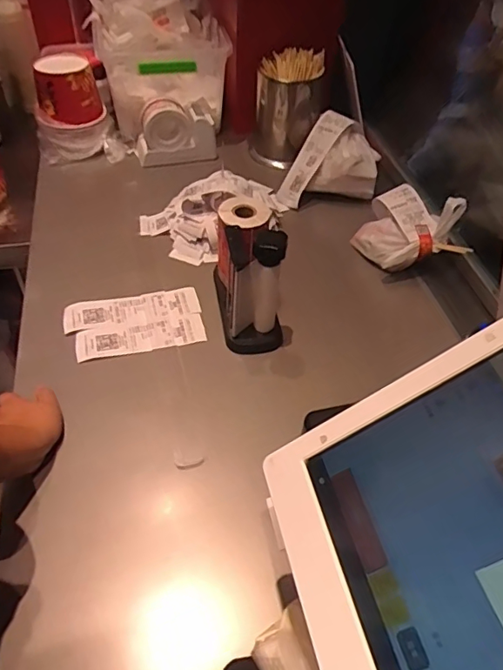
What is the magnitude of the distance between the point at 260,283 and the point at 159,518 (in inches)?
11.57

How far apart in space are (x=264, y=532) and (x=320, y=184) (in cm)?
62.0

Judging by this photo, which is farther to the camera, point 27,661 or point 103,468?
point 103,468

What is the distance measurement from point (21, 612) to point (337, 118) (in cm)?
85.5

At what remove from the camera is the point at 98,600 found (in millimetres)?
480

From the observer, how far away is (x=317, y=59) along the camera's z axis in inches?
36.85

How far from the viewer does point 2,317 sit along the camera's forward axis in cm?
134.0

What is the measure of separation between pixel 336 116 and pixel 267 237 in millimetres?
438

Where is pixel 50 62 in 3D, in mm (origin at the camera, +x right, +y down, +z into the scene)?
(-355, -481, 896)

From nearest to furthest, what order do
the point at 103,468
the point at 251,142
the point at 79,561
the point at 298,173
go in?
1. the point at 79,561
2. the point at 103,468
3. the point at 298,173
4. the point at 251,142

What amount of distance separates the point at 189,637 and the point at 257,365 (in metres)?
0.33

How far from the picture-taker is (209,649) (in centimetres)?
46.2

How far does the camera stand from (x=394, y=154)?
1.02m

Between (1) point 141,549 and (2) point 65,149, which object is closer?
(1) point 141,549

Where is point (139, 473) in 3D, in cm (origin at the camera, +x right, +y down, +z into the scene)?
(-12.6, 15.7, 57.4)

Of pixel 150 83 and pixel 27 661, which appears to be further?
pixel 150 83

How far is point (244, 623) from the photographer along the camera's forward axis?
0.48 metres

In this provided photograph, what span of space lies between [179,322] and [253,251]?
0.18 metres

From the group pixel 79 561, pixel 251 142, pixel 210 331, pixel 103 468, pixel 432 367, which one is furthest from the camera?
pixel 251 142

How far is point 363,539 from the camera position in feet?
1.04

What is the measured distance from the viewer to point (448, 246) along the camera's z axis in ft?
2.44

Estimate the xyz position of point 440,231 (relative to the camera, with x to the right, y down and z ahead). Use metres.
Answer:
(0.279, -0.153, 0.748)

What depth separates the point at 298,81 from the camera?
926 millimetres
